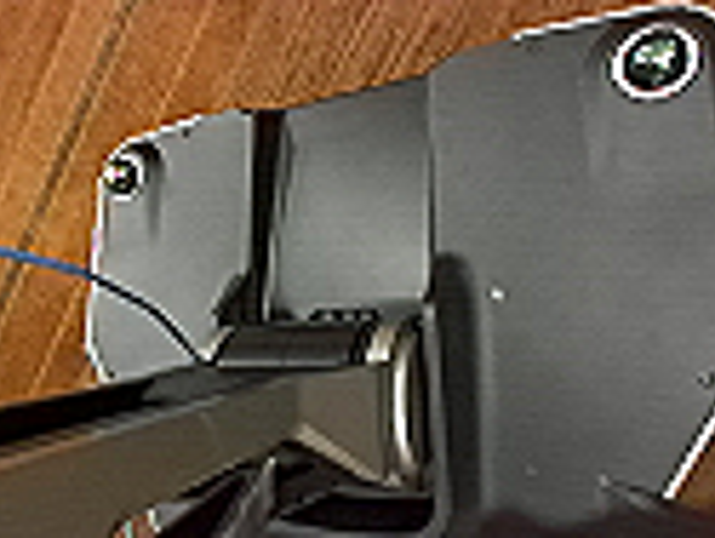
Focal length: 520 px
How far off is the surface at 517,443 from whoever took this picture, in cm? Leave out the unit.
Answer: 38.3
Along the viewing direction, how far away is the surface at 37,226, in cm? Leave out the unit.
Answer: 103.5
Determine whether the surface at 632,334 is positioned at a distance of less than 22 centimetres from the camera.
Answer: No
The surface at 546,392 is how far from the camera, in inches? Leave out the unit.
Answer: 15.1
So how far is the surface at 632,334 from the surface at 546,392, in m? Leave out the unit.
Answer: 0.073
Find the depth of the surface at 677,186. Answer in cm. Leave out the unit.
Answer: 37.2
